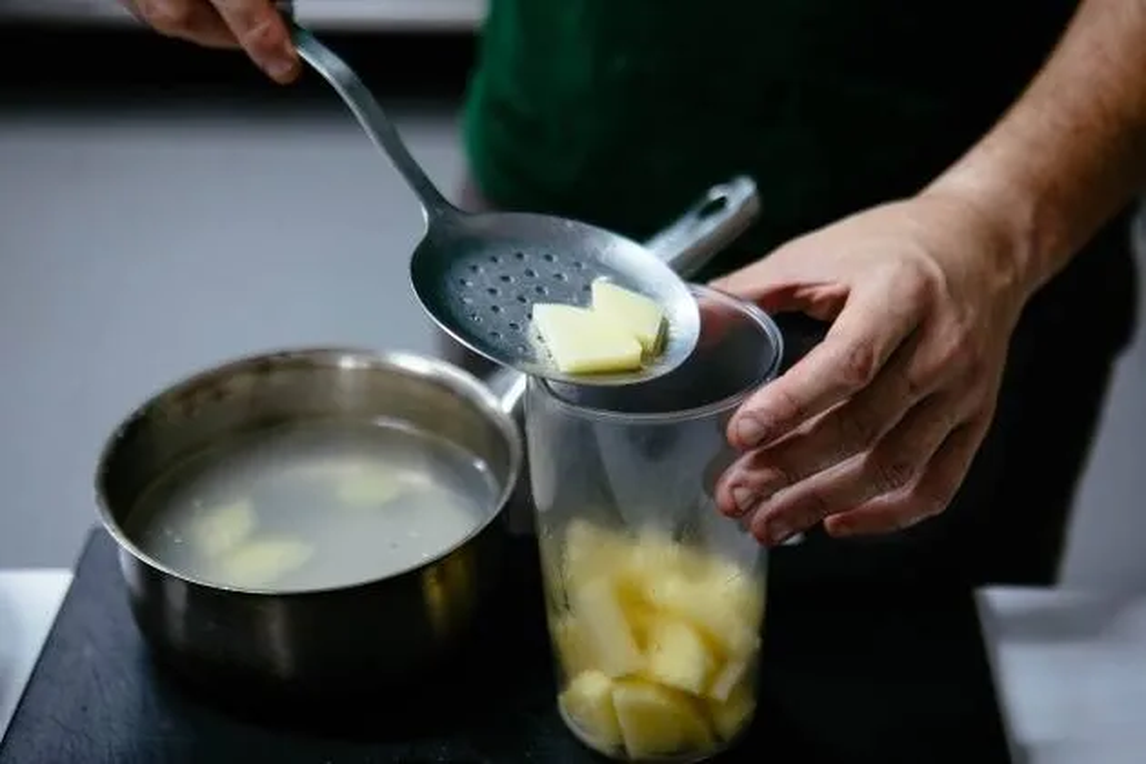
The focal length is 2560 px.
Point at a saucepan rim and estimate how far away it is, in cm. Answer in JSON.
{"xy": [317, 361], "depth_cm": 116.2}
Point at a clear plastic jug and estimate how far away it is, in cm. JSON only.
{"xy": [653, 548], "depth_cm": 99.6}
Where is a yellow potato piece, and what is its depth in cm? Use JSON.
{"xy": [584, 341], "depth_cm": 98.1}
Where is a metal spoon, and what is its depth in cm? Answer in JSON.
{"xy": [510, 259], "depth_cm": 105.4}
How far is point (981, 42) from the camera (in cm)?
126.3
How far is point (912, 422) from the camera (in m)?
1.037
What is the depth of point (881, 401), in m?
1.013
